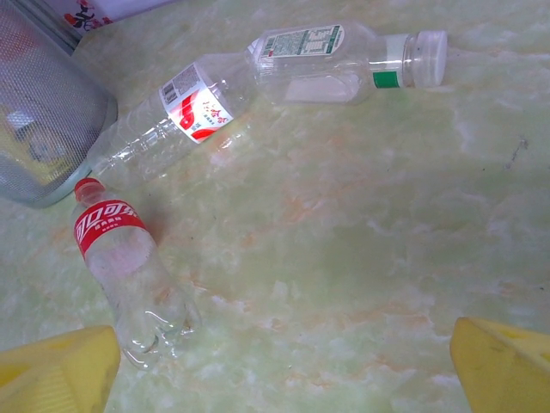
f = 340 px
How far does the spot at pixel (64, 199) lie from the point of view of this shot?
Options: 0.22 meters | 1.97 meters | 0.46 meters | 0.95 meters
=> 0.46 meters
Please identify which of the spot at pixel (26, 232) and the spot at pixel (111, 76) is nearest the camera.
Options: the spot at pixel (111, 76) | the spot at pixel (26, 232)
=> the spot at pixel (26, 232)
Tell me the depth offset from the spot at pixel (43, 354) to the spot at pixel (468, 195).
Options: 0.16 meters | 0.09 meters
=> 0.16 meters
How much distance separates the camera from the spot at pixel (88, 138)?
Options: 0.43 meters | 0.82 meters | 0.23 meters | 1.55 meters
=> 0.43 meters
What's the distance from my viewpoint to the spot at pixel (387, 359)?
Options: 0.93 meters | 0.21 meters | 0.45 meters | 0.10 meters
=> 0.21 meters
